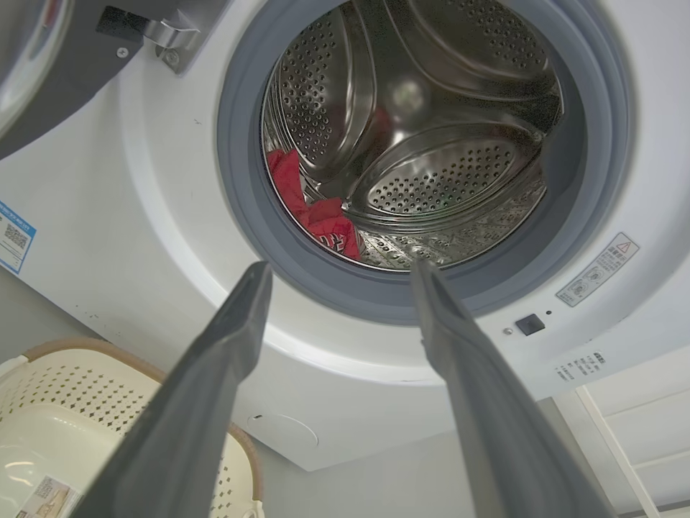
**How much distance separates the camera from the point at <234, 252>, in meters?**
0.388

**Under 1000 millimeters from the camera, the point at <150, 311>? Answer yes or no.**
yes

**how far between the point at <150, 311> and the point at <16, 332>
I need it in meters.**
0.185

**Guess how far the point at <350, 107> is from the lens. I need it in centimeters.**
64.2

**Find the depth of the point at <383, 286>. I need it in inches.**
16.8

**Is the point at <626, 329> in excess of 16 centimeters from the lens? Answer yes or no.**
yes

